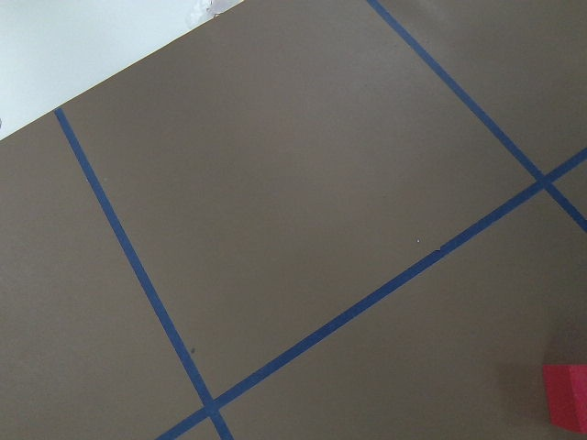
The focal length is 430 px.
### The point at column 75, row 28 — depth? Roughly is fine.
688mm

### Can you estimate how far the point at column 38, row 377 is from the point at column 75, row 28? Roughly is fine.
546mm

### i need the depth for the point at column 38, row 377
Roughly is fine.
427mm

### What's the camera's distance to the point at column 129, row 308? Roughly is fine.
441mm

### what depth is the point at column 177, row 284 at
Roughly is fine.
444mm

